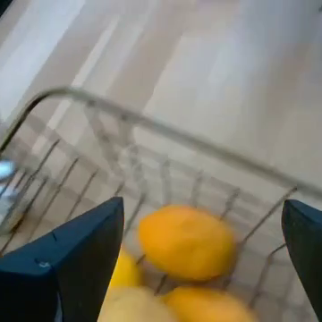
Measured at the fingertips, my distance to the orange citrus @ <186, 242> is 11.2 cm.
